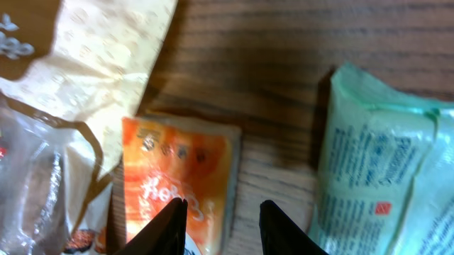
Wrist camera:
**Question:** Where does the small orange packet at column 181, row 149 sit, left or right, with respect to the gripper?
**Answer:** left

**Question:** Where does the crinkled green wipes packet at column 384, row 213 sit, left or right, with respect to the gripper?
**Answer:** right

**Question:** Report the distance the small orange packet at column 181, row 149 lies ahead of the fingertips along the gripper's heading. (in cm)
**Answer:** 1.2

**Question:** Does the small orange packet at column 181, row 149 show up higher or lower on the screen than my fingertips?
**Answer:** higher

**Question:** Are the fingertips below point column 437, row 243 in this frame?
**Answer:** no

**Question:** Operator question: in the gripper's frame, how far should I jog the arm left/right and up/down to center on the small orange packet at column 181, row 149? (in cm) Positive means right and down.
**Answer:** -1.8, -2.2

